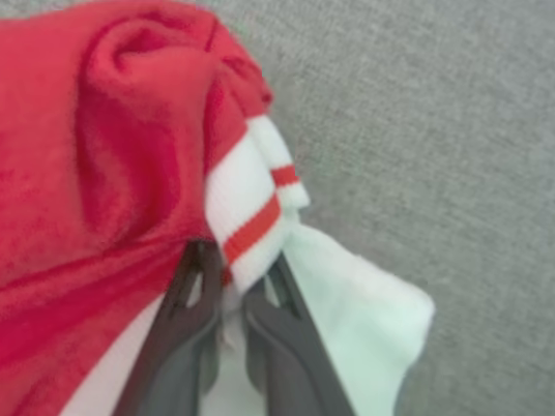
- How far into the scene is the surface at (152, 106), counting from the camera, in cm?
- 7.3cm
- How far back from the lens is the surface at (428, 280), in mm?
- 130mm
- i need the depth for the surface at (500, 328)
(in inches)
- 5.3in
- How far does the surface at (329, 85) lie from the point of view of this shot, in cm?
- 12.8cm
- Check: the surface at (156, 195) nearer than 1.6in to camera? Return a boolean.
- False
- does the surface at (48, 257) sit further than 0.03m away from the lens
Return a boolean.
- True
